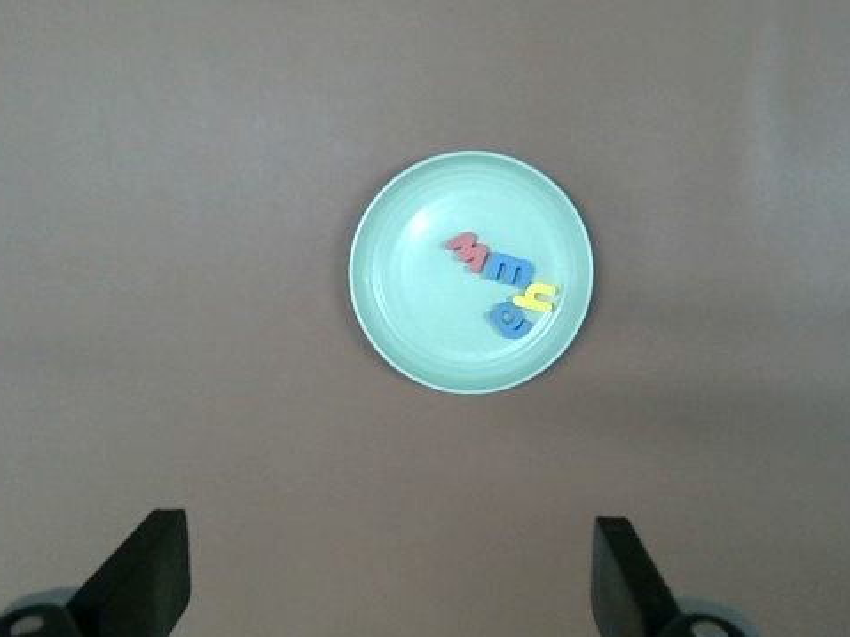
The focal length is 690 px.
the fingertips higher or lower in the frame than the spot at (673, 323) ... lower
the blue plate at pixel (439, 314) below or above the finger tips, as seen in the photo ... above
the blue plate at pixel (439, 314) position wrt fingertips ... right: 1.3 centimetres; up: 0.5 centimetres; forward: 42.7 centimetres
